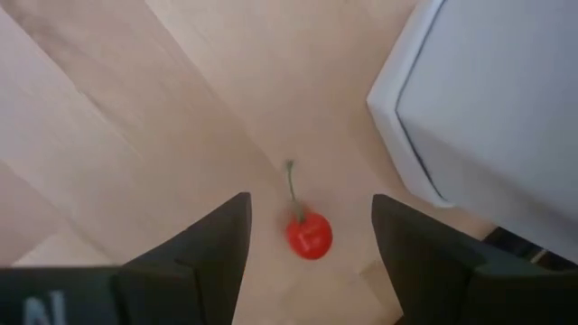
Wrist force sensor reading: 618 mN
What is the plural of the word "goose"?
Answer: The plural of "goose" is "geese".
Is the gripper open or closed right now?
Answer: It's open.
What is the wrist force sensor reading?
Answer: The wrist force sensor reads 618 mN.
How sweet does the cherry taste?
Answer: I can't tell how the cherry tastes from a photo.
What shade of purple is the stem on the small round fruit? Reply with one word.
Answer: Green
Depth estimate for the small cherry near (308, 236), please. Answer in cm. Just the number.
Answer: 15.7
